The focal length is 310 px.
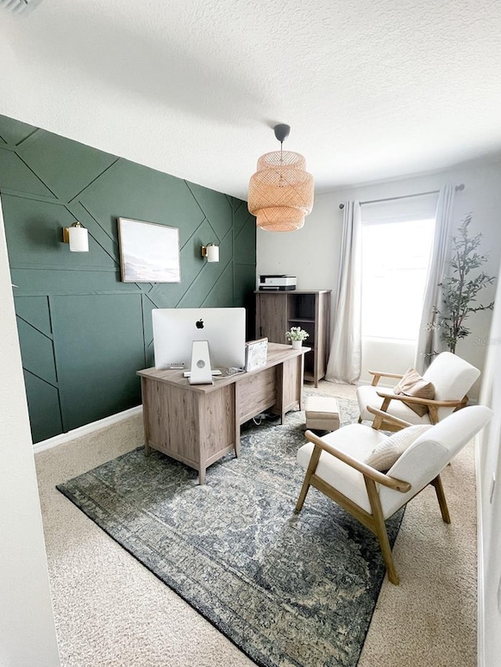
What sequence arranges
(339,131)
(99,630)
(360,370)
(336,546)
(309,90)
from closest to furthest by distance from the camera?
1. (99,630)
2. (336,546)
3. (309,90)
4. (339,131)
5. (360,370)

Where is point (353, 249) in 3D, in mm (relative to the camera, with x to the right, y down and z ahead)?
(1376, -1126, 4239)

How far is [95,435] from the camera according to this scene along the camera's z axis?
9.57ft

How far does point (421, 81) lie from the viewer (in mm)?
2039

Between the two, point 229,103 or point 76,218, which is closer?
point 229,103

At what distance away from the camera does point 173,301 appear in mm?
3811

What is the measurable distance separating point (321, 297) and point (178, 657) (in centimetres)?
385

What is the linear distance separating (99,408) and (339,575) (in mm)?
2572

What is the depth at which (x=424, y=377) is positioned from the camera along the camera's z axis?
113 inches

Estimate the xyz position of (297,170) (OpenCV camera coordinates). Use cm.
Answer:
(34, -119, 230)

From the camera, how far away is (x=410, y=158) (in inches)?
131

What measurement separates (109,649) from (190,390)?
1310 millimetres

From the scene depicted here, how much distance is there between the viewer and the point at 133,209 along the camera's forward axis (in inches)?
129

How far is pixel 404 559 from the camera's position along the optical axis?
1.64 m

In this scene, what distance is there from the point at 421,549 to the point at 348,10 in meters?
2.77

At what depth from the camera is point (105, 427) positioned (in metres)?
3.09

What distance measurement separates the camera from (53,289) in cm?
269

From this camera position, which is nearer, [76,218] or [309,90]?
[309,90]

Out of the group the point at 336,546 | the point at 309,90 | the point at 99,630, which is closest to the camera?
the point at 99,630

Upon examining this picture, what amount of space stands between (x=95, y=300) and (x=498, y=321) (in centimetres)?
369

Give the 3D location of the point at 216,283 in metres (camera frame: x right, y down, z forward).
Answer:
(-0.49, -0.71, 4.45)

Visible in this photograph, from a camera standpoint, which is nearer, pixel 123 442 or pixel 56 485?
pixel 56 485

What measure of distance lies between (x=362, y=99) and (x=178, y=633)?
324cm
